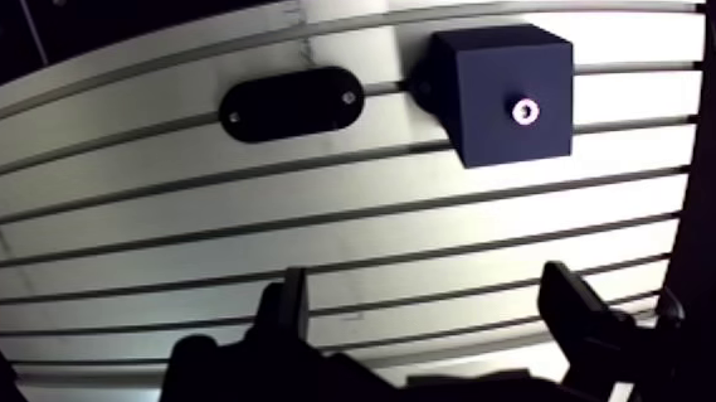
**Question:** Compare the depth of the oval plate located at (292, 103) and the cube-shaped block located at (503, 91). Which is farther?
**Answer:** oval plate

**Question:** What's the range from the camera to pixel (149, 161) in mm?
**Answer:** 358

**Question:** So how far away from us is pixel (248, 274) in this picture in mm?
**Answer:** 421

